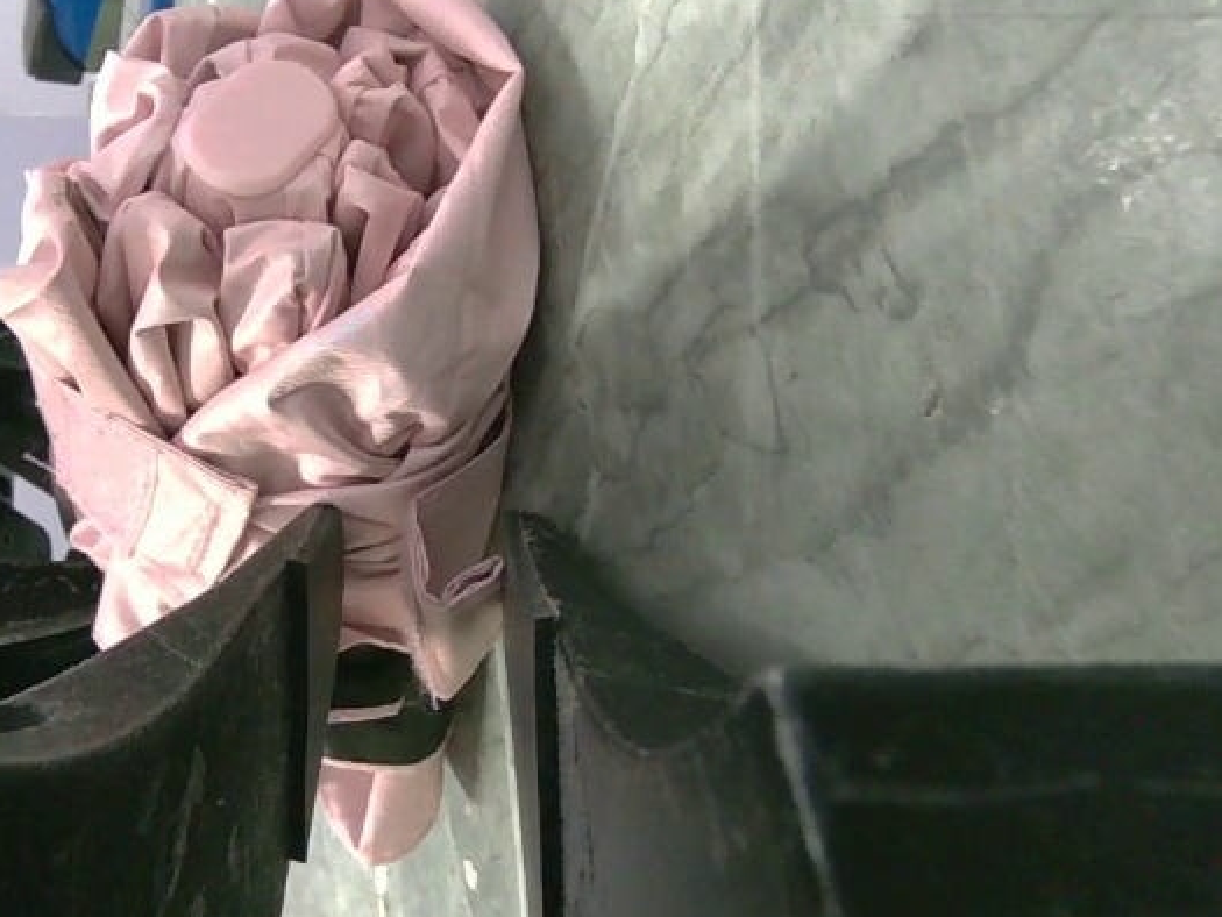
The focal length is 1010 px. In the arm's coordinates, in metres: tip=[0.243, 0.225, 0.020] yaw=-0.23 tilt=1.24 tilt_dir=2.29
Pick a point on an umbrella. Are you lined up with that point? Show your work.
Umbrella: pixel (296, 324)
Going straight down, the gripper lands at: (438, 536)
Offset right in the picture ~ 0.010 m (as if seen from straight overhead; perspective puts the point's pixel left of the landing spot)
Offset up in the picture ~ 0.035 m
Picture right, in the arm's axes = (cos(yaw), sin(yaw)) = (cos(-0.23), sin(-0.23)) = (0.974, -0.228)
Picture up, in the arm's axes = (-sin(yaw), cos(yaw)) = (0.228, 0.974)
Move = offset right * picture right + offset up * picture up = 0.010 * (0.974, -0.228) + 0.035 * (0.228, 0.974) = (0.018, 0.032) m
New position = tip + move = (0.243, 0.225) + (0.018, 0.032) = (0.261, 0.257) m
Distance to move = sqrt(0.018**2 + 0.032**2) = 0.037 m
Lined up (within 0.02 m)? 0.037 >= 0.02, so no
